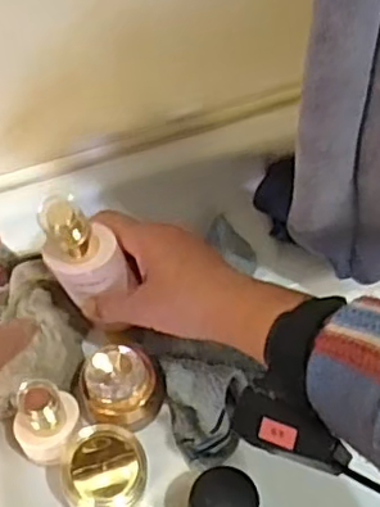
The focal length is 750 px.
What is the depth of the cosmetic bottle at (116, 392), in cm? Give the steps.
Opposite edges: (122, 344), (122, 427)
Actual size ≈ 6.2 cm
Apparent size = 427 − 344 = 83 px
Distance = focal length × actual size ÷ apparent size = 750 × 6.2 ÷ 83 = 56.0 cm
